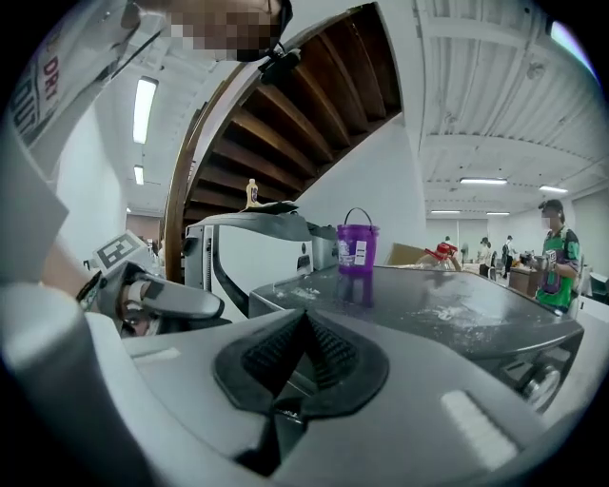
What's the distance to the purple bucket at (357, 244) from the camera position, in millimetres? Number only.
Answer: 481
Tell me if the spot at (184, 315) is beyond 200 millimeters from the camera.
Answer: no
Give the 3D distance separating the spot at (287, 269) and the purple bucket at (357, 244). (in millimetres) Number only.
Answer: 288
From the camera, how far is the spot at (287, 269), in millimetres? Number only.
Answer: 573
